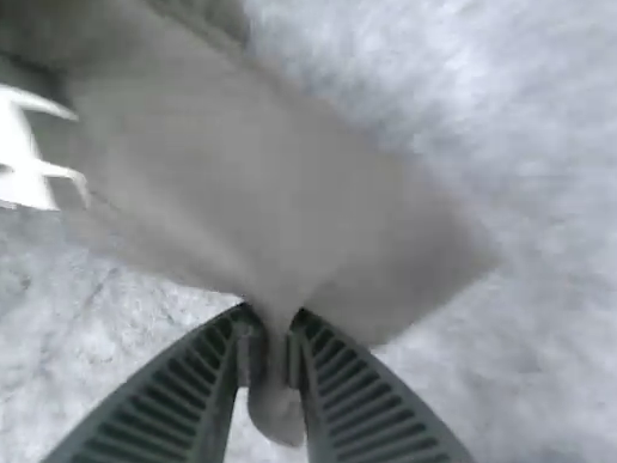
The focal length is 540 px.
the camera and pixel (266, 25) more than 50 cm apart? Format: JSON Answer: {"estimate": false}
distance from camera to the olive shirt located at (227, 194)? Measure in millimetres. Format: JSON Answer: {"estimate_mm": 156}
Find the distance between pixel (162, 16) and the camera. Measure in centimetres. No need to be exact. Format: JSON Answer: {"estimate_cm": 16}
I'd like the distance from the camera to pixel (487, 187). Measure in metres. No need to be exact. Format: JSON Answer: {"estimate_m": 0.22}
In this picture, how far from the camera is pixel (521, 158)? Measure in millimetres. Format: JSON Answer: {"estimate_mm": 216}
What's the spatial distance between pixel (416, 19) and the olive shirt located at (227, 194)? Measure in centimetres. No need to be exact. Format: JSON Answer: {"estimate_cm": 10}
